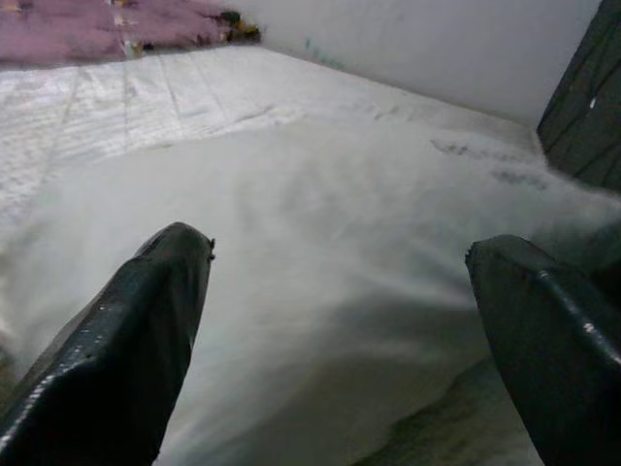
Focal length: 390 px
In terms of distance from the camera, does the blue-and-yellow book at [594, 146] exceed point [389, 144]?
No blue-and-yellow book in view
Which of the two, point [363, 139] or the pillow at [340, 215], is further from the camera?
point [363, 139]
